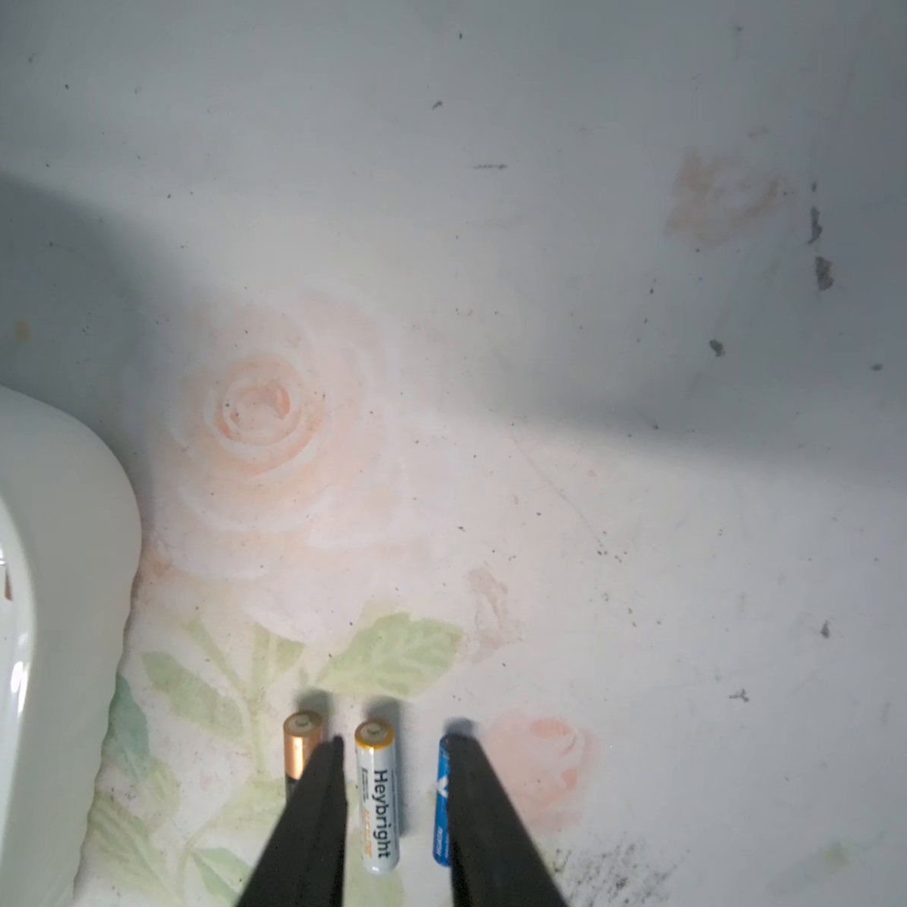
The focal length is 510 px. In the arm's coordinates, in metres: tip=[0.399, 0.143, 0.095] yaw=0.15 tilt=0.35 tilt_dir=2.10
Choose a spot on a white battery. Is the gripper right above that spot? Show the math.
White battery: at (377, 793)
Going straight down, the gripper lands at: (413, 586)
Gap right in the image ≈ -0.011 m
Gap up in the image ≈ -0.066 m
Image right, in the arm's axes = (cos(yaw), sin(yaw)) = (cos(0.15), sin(0.15)) = (0.989, 0.149)
Image up, in the arm's axes = (-sin(yaw), cos(yaw)) = (-0.149, 0.989)
Move = gap right · image right + gap up · image up = -0.011 · (0.989, 0.149) + (-0.066) · (-0.149, 0.989) = (-0.001, -0.067) m
New position = tip + move = (0.399, 0.143) + (-0.001, -0.067) = (0.398, 0.076) m
Length of the move = √((-0.001)² + (-0.067)²) = 0.067 m
Lined up (within 0.02 m)? 0.067 ≥ 0.02, so no
